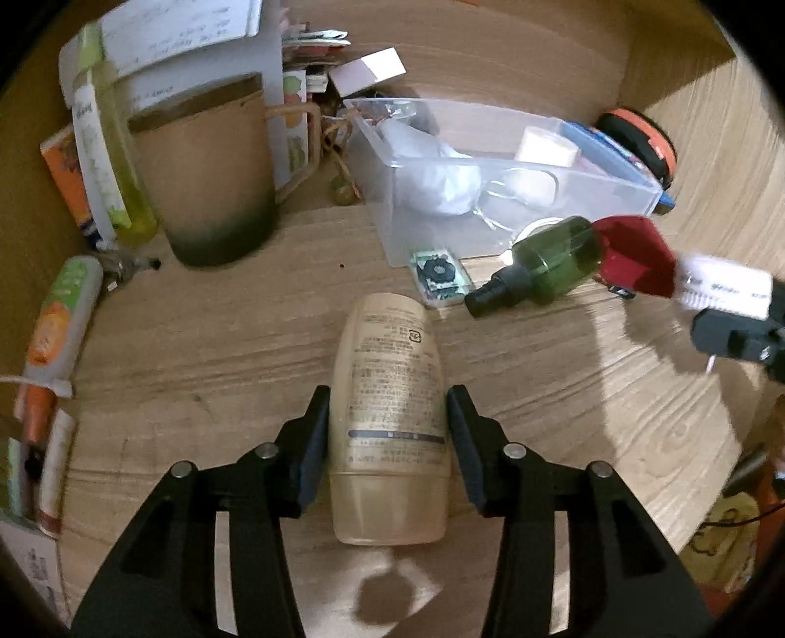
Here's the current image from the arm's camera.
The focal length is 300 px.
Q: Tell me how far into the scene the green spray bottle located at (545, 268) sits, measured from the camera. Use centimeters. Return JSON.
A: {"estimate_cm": 14.9}
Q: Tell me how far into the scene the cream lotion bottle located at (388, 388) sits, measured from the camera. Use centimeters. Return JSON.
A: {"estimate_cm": 10.2}
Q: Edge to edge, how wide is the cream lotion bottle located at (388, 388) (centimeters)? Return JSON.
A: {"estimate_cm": 4.2}
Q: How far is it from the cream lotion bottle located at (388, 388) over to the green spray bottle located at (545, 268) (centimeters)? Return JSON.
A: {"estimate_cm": 11.0}
